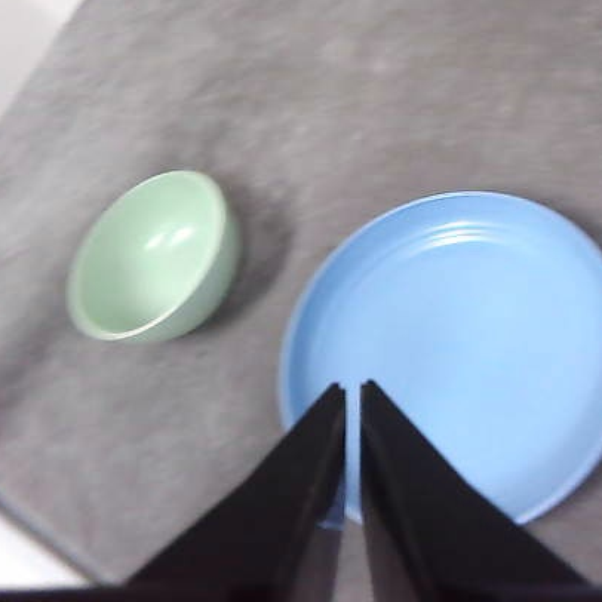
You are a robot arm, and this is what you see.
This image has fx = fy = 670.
**If we only count the gripper's forward direction, how far is the green bowl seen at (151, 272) from the fingertips in cm? Reply in plain English.**
Around 39.1 centimeters to go.

**What direction, left or right, puts the gripper in line with the green bowl? Reply in plain English.**
Looks like left.

**Which way should the end effector shift to line up with the blue plate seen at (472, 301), left or right? Reply in plain English.**
Easy: right.

**Quick check: fingertips to the blue plate, along the approach axis, how far in cm? Reply in plain English.**
25.1 centimeters along the approach axis.

